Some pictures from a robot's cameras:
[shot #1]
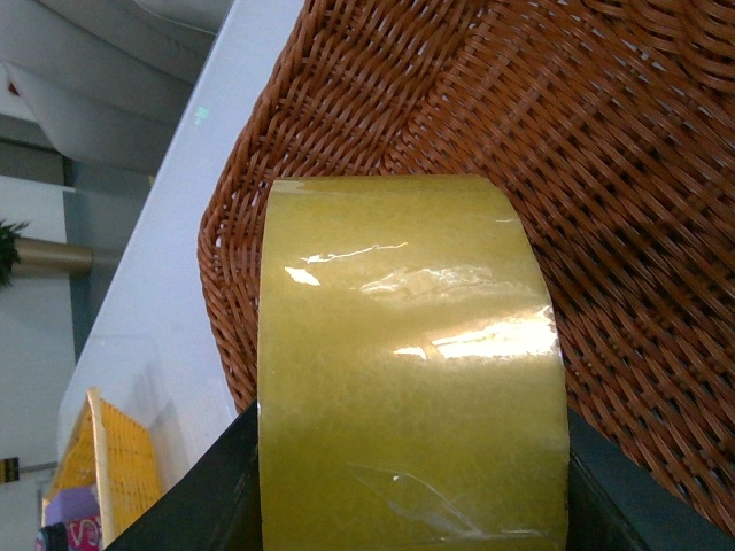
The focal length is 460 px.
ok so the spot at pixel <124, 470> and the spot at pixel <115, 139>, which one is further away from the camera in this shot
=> The spot at pixel <115, 139>
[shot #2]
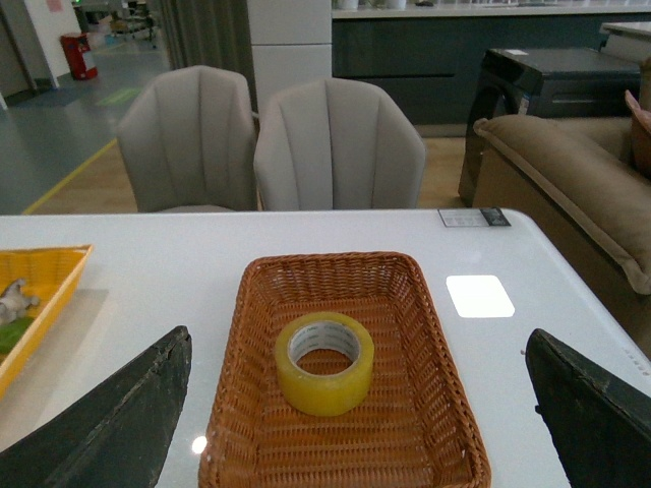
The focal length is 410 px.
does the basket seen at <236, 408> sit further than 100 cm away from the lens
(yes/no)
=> No
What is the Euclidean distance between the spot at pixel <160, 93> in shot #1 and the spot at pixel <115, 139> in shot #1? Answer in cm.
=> Roughly 15 cm
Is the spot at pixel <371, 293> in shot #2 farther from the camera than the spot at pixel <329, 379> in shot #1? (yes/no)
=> Yes
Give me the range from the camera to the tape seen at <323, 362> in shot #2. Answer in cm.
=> Roughly 49 cm
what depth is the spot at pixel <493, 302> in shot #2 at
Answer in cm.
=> Roughly 61 cm
